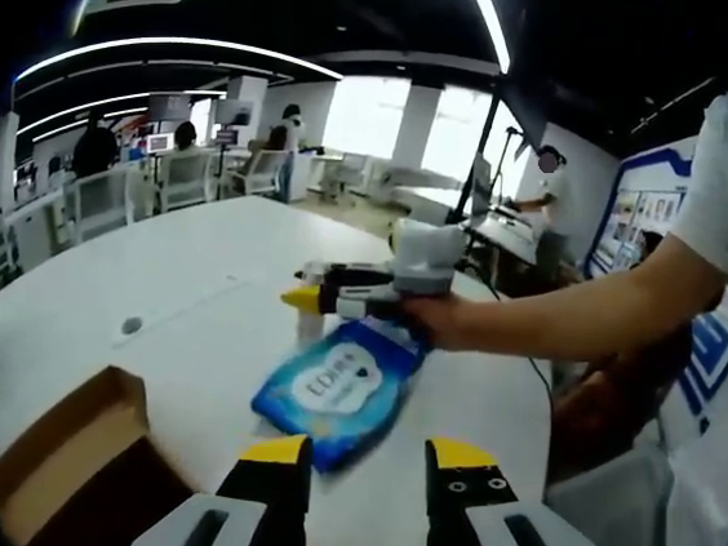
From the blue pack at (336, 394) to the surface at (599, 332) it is 28.1 cm.
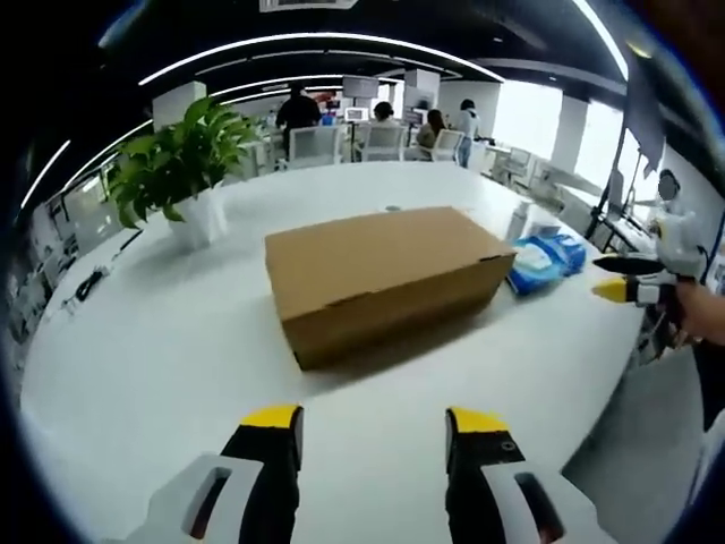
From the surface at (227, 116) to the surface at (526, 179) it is 504.8 cm.
